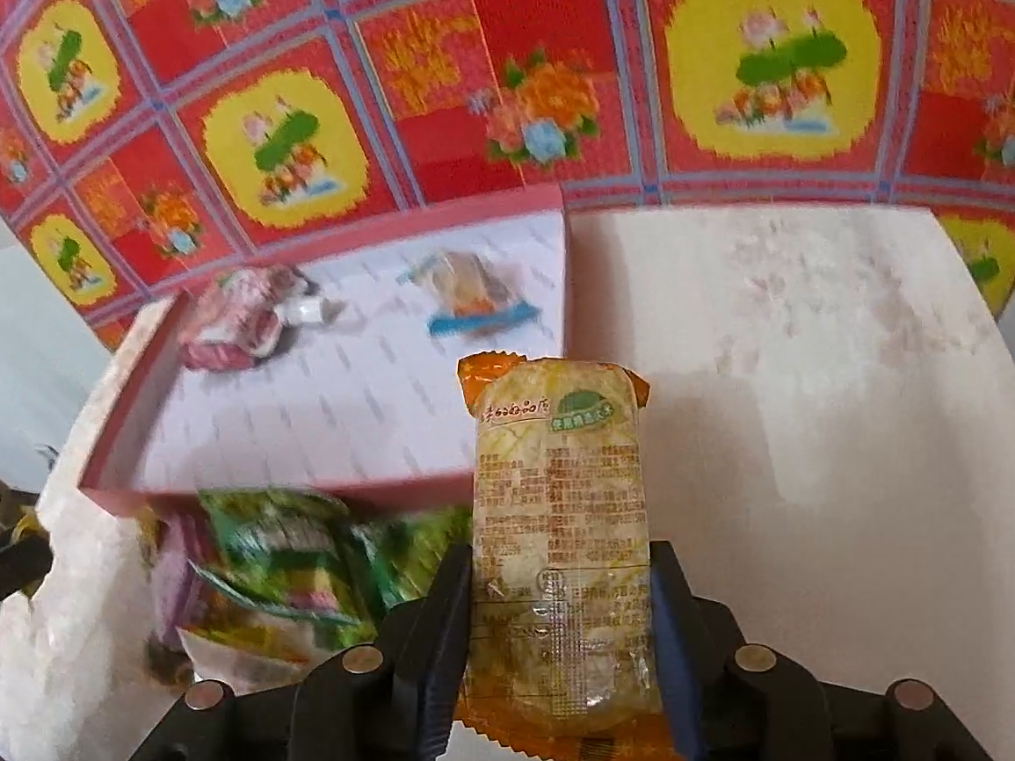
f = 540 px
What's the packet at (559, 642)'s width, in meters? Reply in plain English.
That'd be about 0.037m.

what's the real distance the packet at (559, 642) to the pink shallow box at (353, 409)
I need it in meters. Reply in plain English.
Around 0.179m, point to point.

